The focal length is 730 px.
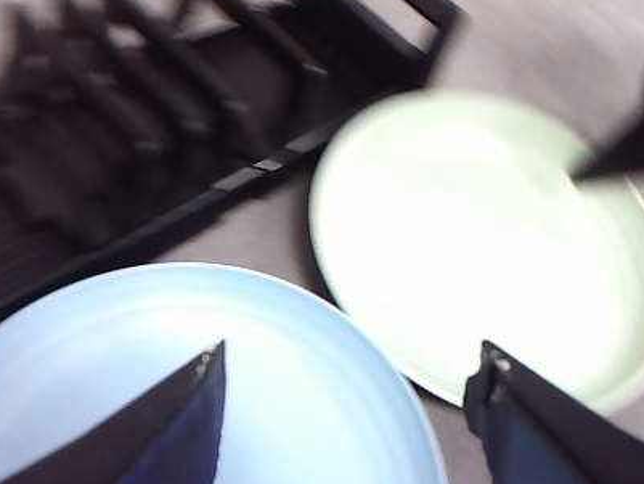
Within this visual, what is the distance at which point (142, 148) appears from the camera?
30.4 cm

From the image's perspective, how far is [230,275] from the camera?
1.108 ft

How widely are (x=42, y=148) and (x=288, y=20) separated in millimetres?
191

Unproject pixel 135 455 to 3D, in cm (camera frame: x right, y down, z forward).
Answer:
(-2.2, 2.5, 8.9)

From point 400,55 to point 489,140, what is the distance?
0.267 ft

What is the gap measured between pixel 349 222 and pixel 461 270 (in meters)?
0.07

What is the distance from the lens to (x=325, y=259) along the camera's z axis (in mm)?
358

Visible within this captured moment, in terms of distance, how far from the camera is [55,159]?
14.09 inches

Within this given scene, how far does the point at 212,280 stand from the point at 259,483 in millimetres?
91

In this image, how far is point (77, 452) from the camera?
0.299 ft

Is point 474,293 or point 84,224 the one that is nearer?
point 84,224

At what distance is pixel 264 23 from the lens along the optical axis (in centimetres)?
37.0

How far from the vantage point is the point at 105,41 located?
0.34 meters

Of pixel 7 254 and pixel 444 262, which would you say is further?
pixel 444 262

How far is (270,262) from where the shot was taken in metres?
0.38

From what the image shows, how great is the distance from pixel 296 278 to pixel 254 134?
3.04 inches

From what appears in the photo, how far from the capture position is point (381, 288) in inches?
15.02

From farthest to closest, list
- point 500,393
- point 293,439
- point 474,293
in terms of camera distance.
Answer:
point 474,293, point 293,439, point 500,393

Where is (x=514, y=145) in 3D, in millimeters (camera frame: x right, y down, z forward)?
(126, -63, 470)

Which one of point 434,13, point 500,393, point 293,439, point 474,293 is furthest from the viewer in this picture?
point 434,13

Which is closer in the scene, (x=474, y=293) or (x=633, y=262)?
(x=474, y=293)

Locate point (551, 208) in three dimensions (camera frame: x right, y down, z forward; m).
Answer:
(0.142, -0.021, 0.444)

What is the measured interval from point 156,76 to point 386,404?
7.10 inches
